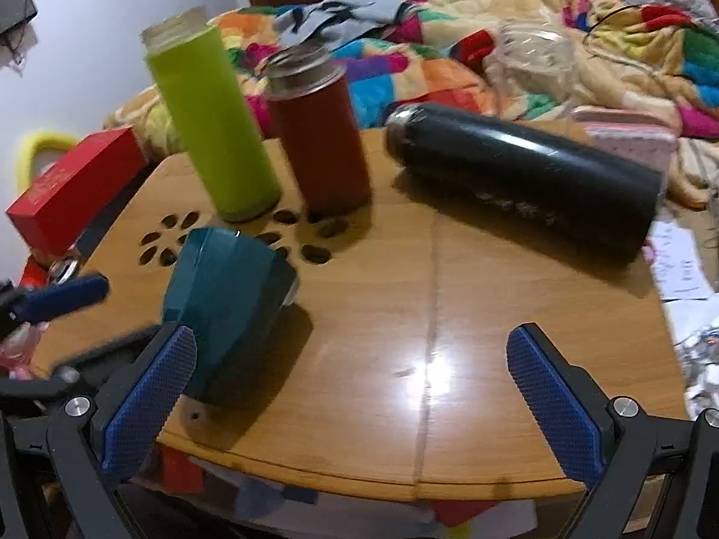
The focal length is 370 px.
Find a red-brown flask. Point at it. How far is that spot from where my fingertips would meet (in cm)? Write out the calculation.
Where the fingertips would meet: pixel (350, 325), depth ≈ 12.9 cm
Red-brown flask: pixel (308, 96), depth ≈ 22.1 cm
Ahead = object depth - fingertip depth = 22.1 - 12.9 = 9.2 cm
Right of the fingertips ≈ -2.5 cm
Down from the fingertips ≈ -11.5 cm
Straight-line distance = √(ahead² + right² + down²) = √(9.2² + (-2.5)² + (-11.5)²) = 14.9 cm
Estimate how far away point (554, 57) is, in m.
0.22
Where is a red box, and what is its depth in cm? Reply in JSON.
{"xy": [49, 216], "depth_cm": 44.6}
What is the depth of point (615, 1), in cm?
51.3
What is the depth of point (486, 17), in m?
0.77
